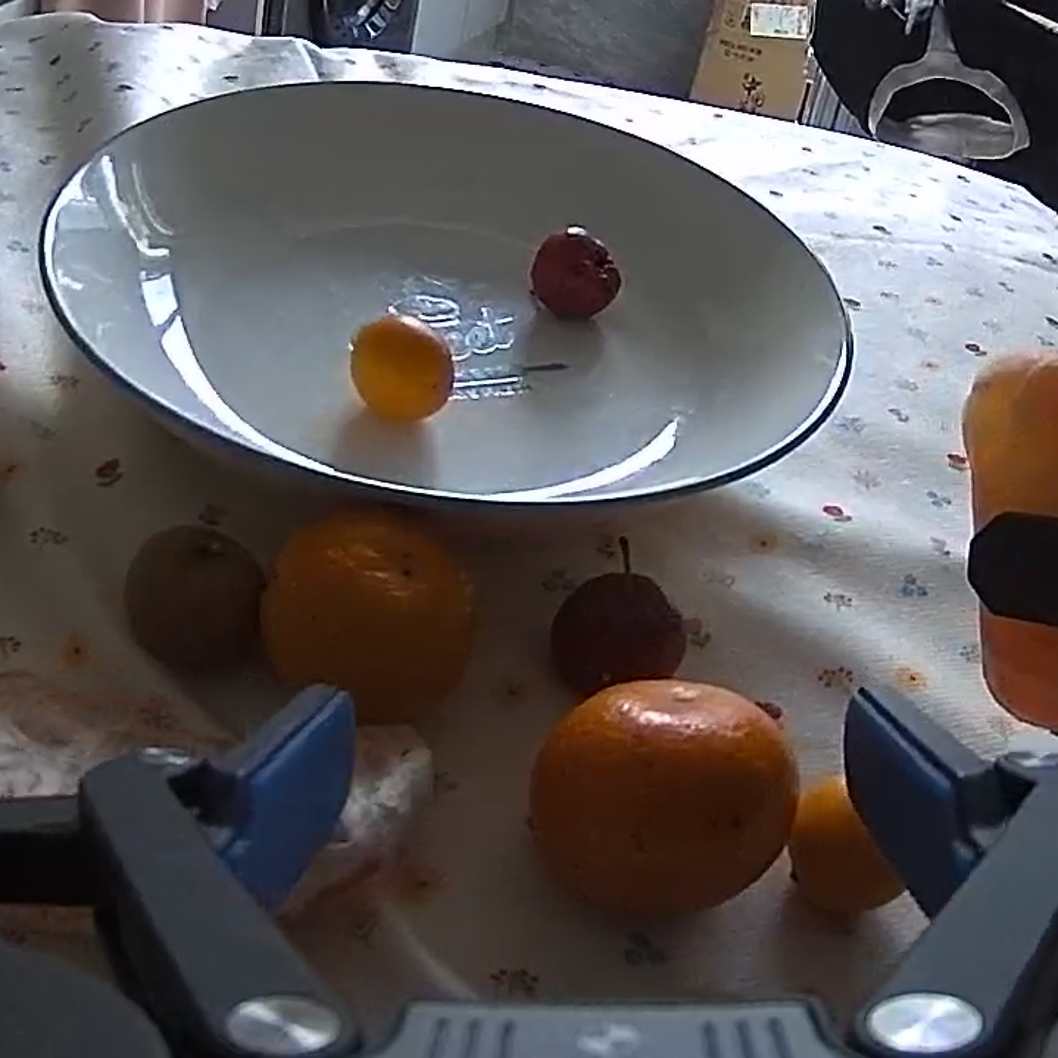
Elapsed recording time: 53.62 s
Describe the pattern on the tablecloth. Small scattered multicoloured flowers
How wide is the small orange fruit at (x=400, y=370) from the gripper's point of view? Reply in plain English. 1 inch
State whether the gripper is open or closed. It is open.
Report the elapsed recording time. 53.62 s
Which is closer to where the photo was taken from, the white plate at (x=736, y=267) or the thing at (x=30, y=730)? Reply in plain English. Pretty sure it's the thing at (x=30, y=730).
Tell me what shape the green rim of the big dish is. The dish's rim is dark blue rather than green, and it looks oval from this angle.
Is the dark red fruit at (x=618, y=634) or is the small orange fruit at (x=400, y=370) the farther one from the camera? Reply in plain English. The small orange fruit is deeper.
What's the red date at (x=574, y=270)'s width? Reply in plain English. 1 inch or so.
